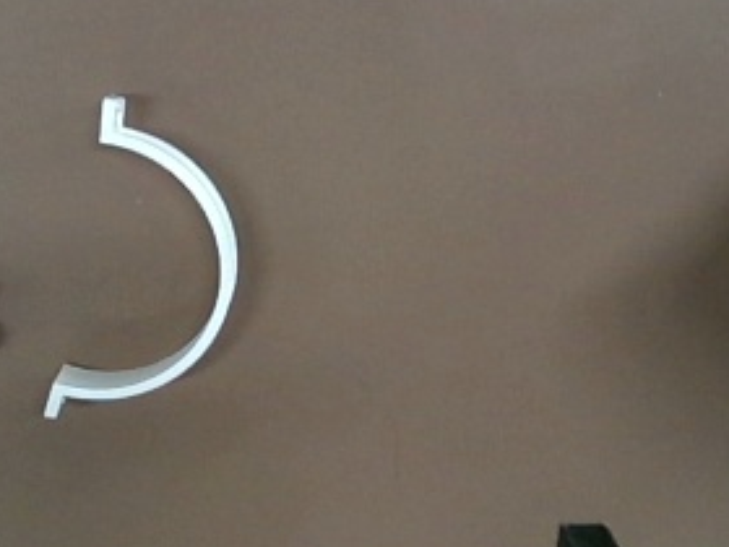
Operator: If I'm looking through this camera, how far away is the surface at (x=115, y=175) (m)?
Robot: I'd estimate 0.581 metres.
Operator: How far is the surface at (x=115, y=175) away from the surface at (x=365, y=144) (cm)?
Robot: Straight line: 14.6 centimetres.
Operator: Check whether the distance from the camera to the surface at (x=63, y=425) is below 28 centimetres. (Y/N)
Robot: N
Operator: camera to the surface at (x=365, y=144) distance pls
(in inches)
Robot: It's about 22.8 inches away.
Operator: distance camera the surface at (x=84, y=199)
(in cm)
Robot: Somewhere near 58.4 centimetres.
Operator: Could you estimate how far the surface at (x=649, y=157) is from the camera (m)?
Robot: 0.584 metres, roughly.
